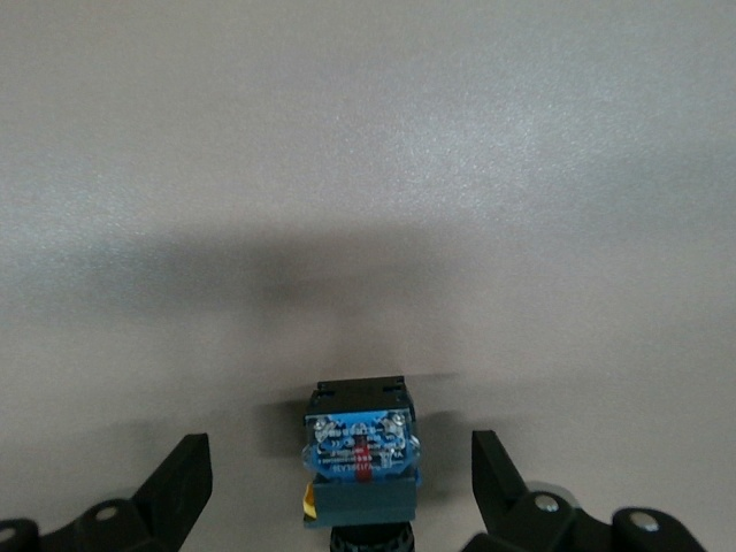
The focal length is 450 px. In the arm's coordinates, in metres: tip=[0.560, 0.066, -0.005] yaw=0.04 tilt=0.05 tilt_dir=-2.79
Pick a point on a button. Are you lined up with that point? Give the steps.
Button: at (359, 452)
Spot straight below the gripper: (341, 439)
Offset right in the picture ~ 0.010 m
Offset up in the picture ~ 0.014 m (as if seen from straight overhead; perspective puts the point's pixel below the landing spot)
Picture right, in the arm's axes = (cos(yaw), sin(yaw)) = (cos(0.04), sin(0.04)) = (0.999, 0.040)
Picture up, in the arm's axes = (-sin(yaw), cos(yaw)) = (-0.040, 0.999)
Move = offset right * picture right + offset up * picture up = 0.010 * (0.999, 0.040) + 0.014 * (-0.040, 0.999) = (0.009, 0.014) m
Goal = tip + move = (0.560, 0.066) + (0.009, 0.014) = (0.569, 0.080) m
Length of the move = sqrt(0.009**2 + 0.014**2) = 0.017 m
Lined up (within 0.02 m)? 0.017 < 0.02, so yes
